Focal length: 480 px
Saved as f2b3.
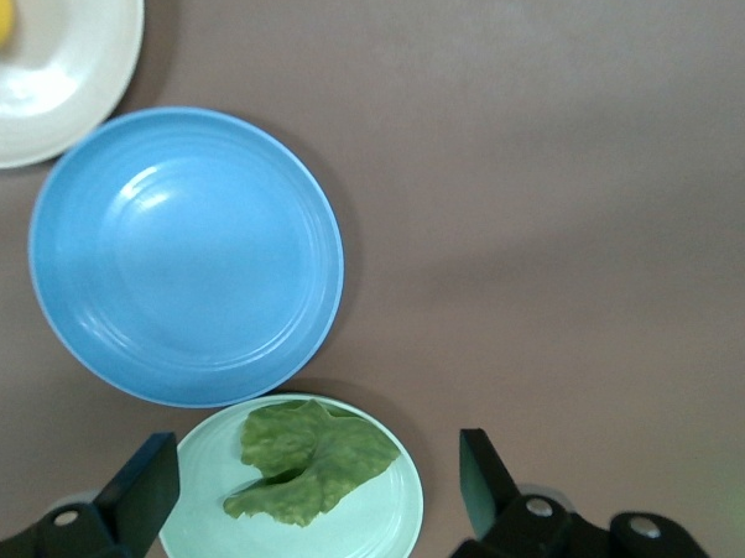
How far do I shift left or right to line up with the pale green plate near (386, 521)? 4.0 centimetres right, approximately.
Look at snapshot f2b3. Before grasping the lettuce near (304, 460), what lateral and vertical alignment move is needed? Move the gripper 2.3 centimetres left and 11.3 centimetres down.
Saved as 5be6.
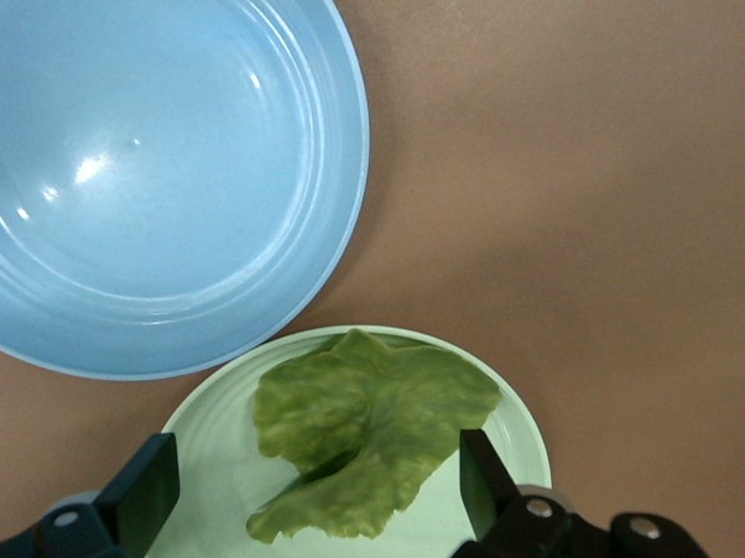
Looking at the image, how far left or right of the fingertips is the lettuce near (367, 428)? For the lettuce near (367, 428): 1.9 centimetres right.
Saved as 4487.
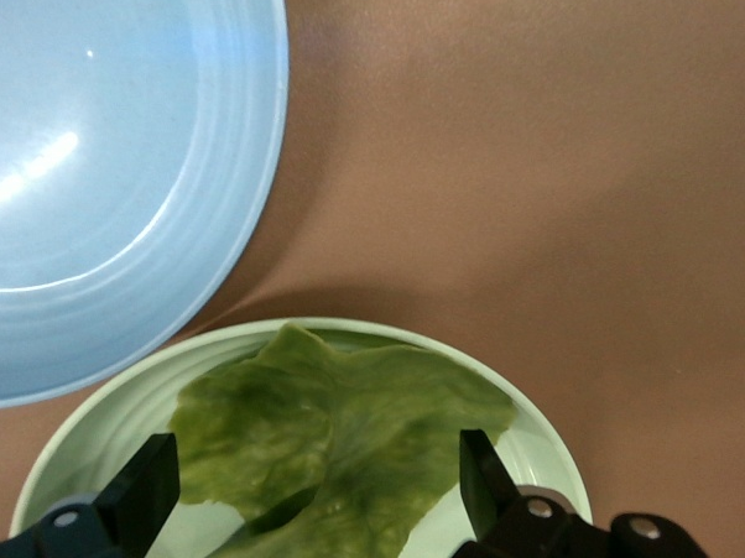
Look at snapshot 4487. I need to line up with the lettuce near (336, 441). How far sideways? Best guess: 0.6 centimetres right.
